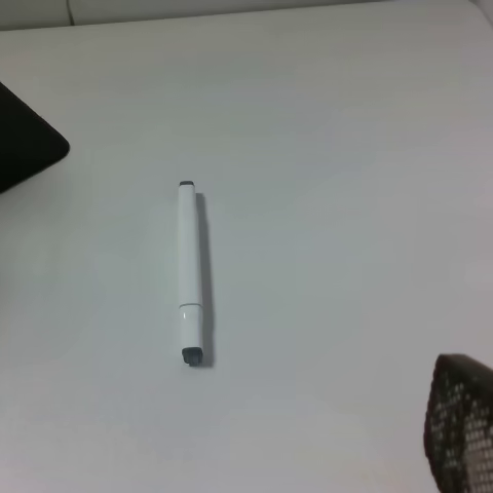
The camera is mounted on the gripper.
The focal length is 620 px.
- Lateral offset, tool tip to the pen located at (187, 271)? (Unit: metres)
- right: 0.021 m
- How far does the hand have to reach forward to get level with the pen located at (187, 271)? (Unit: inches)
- roughly 11.6 in
